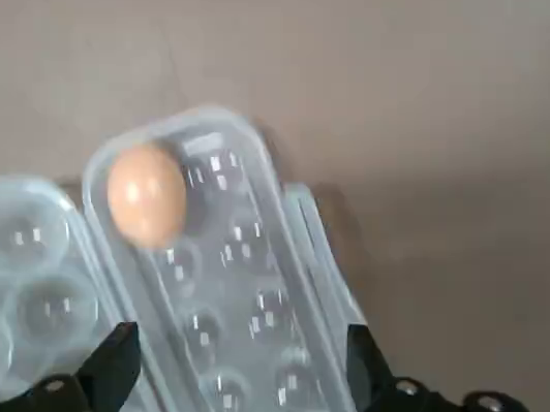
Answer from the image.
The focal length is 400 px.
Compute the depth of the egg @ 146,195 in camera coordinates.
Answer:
~8 in.
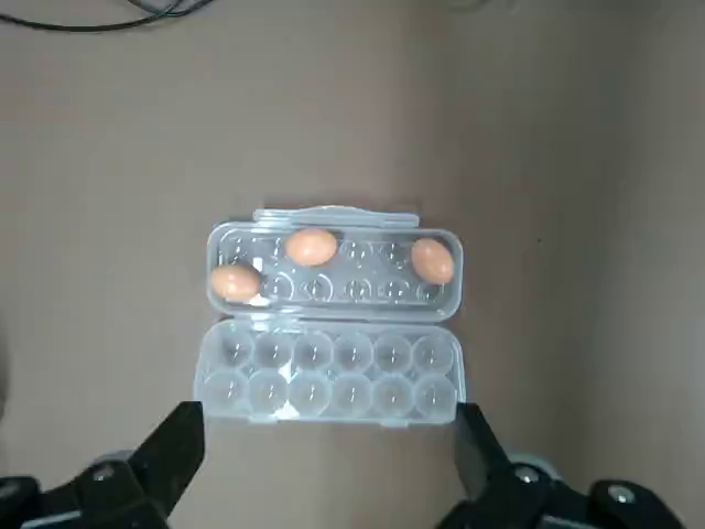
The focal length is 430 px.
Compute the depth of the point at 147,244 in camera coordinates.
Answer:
~20 in.
